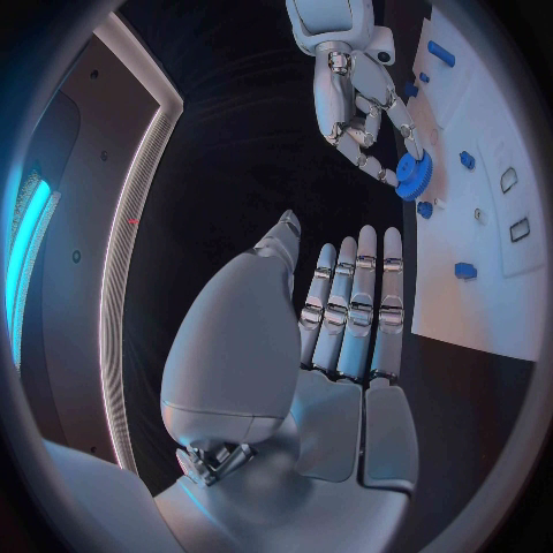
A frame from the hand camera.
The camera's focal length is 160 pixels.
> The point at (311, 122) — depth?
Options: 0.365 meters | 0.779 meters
0.779 meters
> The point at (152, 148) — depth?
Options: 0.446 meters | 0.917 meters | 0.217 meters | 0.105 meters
0.917 meters
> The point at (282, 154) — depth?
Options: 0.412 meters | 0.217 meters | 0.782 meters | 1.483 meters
0.782 meters
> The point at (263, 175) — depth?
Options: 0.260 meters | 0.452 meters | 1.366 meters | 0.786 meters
0.786 meters
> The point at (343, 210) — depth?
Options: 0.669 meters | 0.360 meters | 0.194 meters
0.669 meters
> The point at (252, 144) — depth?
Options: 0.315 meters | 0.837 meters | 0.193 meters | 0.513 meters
0.837 meters
